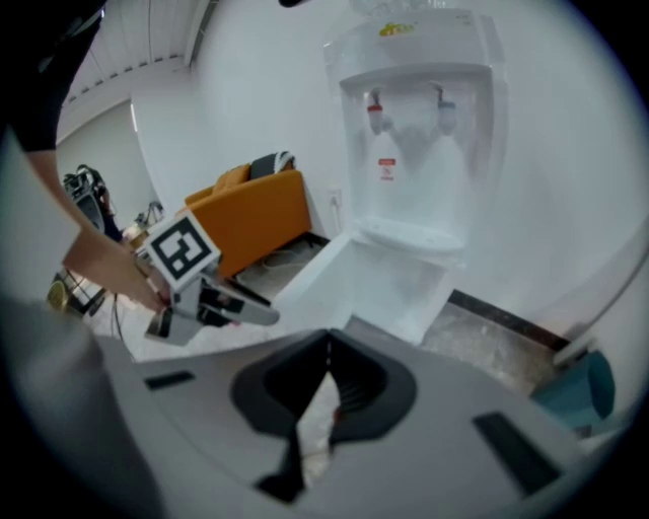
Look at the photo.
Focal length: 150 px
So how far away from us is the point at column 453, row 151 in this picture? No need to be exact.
18cm
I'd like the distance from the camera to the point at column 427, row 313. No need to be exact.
42cm
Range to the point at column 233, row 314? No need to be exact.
17cm
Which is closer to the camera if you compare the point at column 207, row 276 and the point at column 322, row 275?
the point at column 207, row 276
